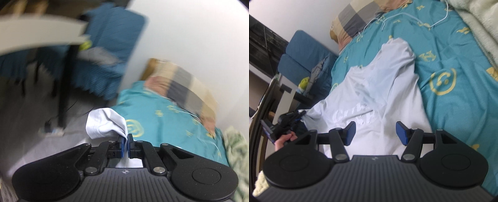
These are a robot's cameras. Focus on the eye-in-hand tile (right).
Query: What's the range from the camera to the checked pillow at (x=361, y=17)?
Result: approximately 74.3 centimetres
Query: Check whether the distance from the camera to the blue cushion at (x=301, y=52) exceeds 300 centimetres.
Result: nope
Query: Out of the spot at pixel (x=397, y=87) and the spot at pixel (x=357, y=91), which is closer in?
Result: the spot at pixel (x=397, y=87)
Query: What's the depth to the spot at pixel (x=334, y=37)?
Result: approximately 97.8 centimetres
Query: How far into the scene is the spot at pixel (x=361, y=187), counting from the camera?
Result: approximately 3.4 centimetres
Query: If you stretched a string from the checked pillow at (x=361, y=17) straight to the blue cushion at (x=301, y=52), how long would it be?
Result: approximately 85.5 centimetres
